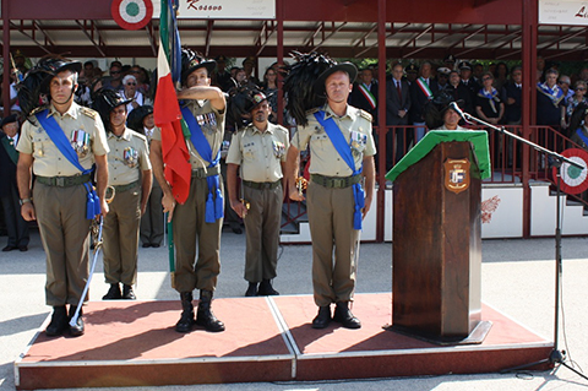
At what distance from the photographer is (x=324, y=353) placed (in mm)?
3958

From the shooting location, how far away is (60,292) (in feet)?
14.3

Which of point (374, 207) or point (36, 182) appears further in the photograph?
point (374, 207)

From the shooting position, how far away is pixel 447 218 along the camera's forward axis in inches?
160

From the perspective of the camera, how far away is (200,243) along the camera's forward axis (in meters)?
4.53

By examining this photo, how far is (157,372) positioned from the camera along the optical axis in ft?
12.6

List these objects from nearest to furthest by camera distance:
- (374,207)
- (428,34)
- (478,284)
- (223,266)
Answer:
1. (478,284)
2. (223,266)
3. (374,207)
4. (428,34)

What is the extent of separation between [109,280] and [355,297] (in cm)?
224

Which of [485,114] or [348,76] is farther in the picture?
[485,114]

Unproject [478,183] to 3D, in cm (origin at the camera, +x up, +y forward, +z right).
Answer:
(8, 420, 121)

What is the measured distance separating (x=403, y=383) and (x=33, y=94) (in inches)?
122

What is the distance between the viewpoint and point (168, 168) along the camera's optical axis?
14.2 feet

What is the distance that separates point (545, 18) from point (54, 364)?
30.1 ft

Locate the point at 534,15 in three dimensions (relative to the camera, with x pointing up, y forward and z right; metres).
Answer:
(2.90, 10.20, 3.87)

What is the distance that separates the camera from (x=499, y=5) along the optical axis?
10.5 metres

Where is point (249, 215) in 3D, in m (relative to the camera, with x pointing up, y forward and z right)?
(-0.19, 6.17, -0.43)

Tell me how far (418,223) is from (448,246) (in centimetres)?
27

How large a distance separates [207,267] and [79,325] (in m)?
0.94

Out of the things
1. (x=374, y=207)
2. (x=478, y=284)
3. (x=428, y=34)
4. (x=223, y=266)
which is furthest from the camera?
(x=428, y=34)

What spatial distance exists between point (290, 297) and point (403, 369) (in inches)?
57.2

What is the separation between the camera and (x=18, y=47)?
12.8 metres

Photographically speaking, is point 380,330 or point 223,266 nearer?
point 380,330

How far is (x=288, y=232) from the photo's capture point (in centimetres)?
885
